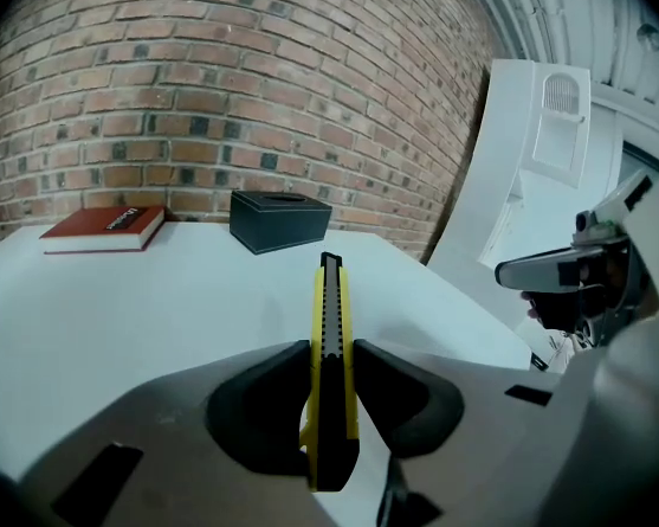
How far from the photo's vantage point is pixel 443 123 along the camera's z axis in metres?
0.572

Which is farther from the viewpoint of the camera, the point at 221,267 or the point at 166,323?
the point at 221,267

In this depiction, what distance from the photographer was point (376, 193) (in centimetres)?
61.1

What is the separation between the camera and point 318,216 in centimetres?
39.9

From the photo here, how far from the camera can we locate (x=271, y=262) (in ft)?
1.035

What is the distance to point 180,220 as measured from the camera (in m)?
0.357

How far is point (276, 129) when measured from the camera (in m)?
0.357

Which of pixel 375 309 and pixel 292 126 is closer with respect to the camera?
pixel 375 309

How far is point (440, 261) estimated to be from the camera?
2.936ft

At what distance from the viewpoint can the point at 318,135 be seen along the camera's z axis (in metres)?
0.411

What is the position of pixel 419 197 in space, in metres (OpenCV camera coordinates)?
(0.410, -0.299, 0.734)

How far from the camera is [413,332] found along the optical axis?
248 millimetres

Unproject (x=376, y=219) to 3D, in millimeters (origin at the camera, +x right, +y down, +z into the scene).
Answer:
(187, -172, 679)

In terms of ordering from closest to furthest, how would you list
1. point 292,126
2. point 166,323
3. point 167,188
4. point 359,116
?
point 166,323
point 167,188
point 292,126
point 359,116

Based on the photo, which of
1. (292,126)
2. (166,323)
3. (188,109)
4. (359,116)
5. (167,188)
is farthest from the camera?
(359,116)

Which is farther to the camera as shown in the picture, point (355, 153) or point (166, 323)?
point (355, 153)

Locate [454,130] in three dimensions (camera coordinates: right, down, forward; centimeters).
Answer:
(60.1, -62.3, 62.1)

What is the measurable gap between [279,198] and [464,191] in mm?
913

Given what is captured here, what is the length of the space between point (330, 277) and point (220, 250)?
26.4 cm

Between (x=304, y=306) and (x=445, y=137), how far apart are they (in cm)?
91.7

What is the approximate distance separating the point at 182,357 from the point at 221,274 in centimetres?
14.0

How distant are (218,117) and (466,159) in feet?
3.818

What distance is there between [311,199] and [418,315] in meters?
0.352
